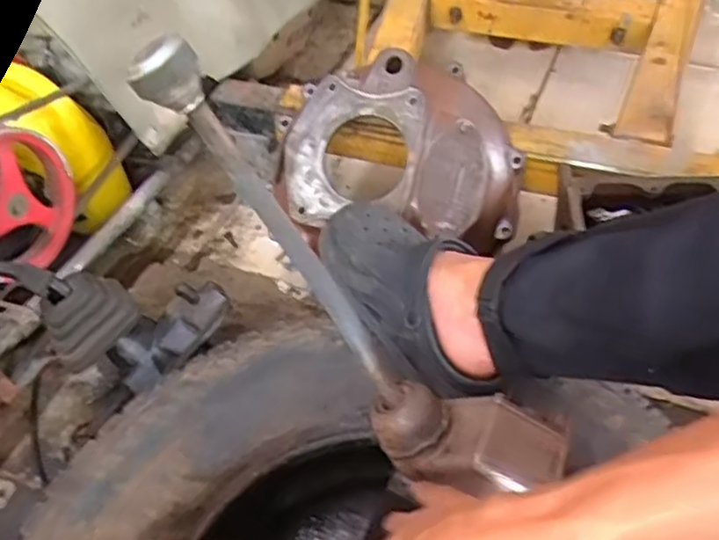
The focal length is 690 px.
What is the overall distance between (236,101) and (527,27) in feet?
1.845

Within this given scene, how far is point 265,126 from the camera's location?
3.608ft

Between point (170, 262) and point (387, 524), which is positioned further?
point (170, 262)

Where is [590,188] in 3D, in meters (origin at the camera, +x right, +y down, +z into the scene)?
(0.285, -0.100, 0.848)

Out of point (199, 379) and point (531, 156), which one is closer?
point (199, 379)

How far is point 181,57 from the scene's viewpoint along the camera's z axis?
379 millimetres

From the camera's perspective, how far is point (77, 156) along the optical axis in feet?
3.257

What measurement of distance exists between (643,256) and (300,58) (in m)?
1.066

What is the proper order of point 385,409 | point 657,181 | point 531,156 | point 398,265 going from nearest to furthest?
point 385,409 → point 398,265 → point 657,181 → point 531,156

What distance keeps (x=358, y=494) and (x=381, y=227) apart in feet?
1.048

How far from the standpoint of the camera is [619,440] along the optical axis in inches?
25.22

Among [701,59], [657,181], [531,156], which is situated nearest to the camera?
[657,181]

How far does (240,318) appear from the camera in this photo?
3.185 feet

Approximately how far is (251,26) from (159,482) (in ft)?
2.413

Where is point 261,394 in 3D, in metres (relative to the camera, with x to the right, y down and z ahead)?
(-0.101, 0.128, 0.705)

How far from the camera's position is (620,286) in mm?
508

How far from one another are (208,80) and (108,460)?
25.97 inches

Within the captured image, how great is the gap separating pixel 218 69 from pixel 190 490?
69.2 cm

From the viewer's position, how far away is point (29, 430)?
88.7 centimetres

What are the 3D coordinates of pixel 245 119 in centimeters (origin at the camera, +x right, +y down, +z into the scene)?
(-18.1, -24.0, 109.3)

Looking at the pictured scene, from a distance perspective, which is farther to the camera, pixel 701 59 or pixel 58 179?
pixel 701 59

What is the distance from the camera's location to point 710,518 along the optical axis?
1.107 feet

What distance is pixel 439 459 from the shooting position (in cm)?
54.1
